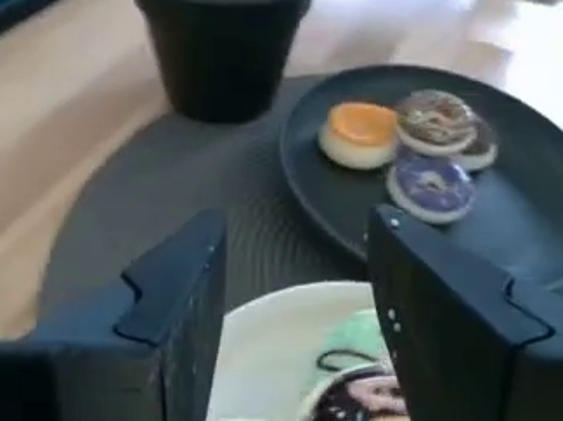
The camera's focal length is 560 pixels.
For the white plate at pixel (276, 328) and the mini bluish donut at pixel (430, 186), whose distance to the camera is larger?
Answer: The mini bluish donut
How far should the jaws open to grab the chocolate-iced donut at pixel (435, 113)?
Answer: 45 millimetres
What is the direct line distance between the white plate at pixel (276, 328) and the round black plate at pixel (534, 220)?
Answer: 182 millimetres
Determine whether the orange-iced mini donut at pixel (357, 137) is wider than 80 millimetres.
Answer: No
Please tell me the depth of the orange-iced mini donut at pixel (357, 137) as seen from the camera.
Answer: 348 millimetres
